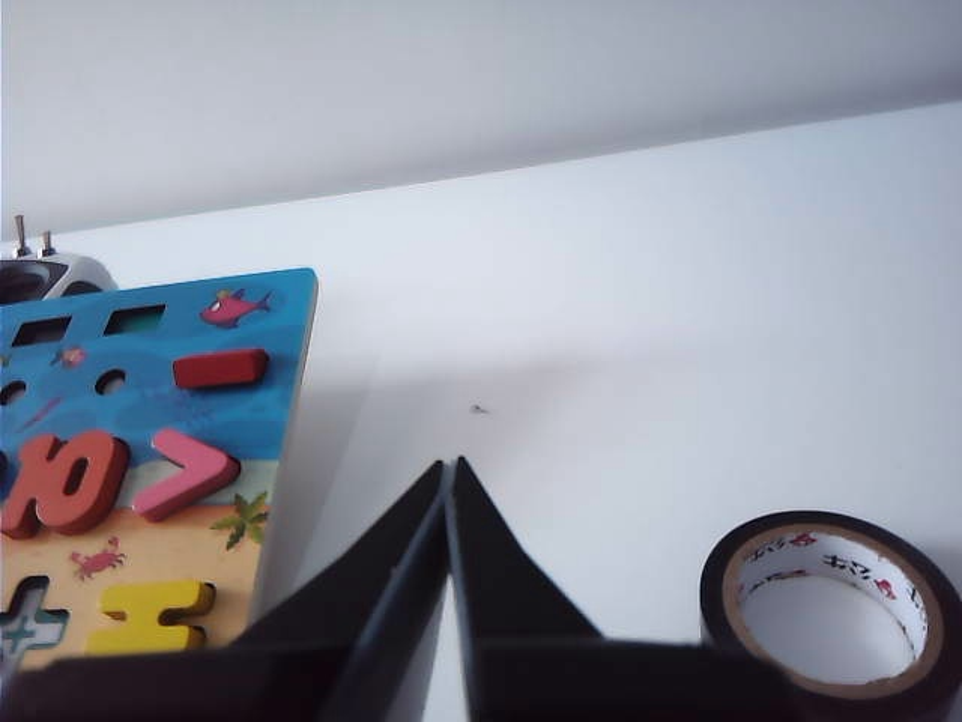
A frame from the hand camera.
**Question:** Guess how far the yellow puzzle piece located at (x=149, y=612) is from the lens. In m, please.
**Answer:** The estimated depth of the yellow puzzle piece located at (x=149, y=612) from the camera is 0.209 m.

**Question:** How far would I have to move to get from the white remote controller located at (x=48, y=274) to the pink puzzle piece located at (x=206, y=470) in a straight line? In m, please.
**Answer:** Straight-line distance, the white remote controller located at (x=48, y=274) to the pink puzzle piece located at (x=206, y=470): 0.211 m.

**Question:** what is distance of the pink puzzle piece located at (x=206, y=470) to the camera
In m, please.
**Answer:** The z-distance from the camera to the pink puzzle piece located at (x=206, y=470) is 0.236 m.

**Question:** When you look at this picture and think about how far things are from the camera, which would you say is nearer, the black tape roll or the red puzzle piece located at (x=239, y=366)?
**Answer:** From the camera's viewpoint, the closer of the black tape roll and the red puzzle piece located at (x=239, y=366) is the black tape roll.

